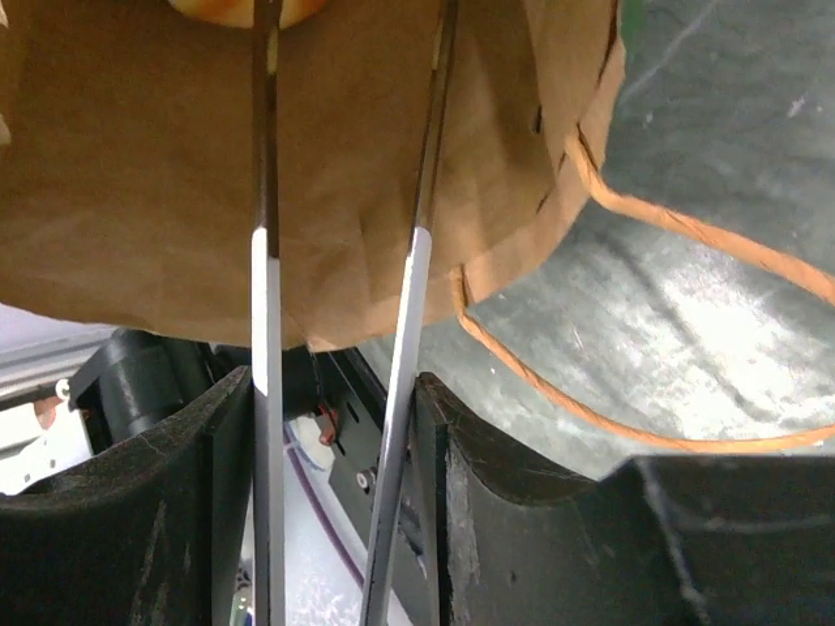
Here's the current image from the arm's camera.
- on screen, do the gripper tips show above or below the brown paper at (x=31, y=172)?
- In the photo, the gripper tips are below the brown paper at (x=31, y=172).
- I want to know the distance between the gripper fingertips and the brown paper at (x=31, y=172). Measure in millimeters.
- Around 119 millimeters, I'd say.
